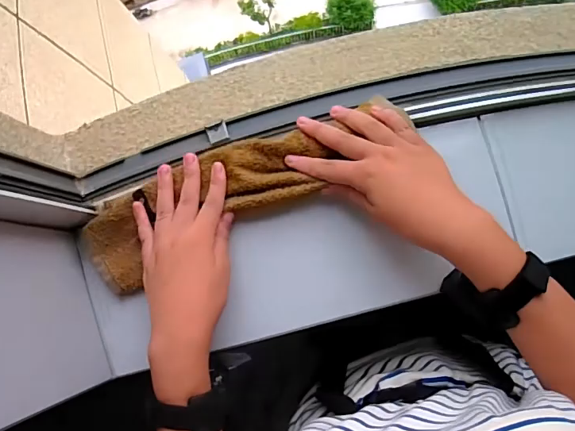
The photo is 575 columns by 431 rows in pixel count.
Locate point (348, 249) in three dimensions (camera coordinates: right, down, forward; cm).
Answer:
(5.6, 3.1, 44.6)

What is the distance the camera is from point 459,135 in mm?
453

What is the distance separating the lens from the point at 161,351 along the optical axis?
0.369 metres

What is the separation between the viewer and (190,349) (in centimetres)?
36.7

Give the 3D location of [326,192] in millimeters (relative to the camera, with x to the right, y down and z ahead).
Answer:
(34, -20, 431)

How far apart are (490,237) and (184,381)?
263 mm

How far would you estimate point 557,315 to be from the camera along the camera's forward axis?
33.2 cm

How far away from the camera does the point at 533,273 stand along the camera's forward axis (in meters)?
0.337

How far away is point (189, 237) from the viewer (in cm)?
40.5

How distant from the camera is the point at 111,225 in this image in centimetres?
45.6

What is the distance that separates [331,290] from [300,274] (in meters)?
0.033

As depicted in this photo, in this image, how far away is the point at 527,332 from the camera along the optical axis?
0.341 m

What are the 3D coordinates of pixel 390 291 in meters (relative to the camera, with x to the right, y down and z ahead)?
(0.095, 0.068, 0.440)

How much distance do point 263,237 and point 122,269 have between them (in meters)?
0.140

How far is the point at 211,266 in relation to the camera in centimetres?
39.8

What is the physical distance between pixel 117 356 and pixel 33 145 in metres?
0.256
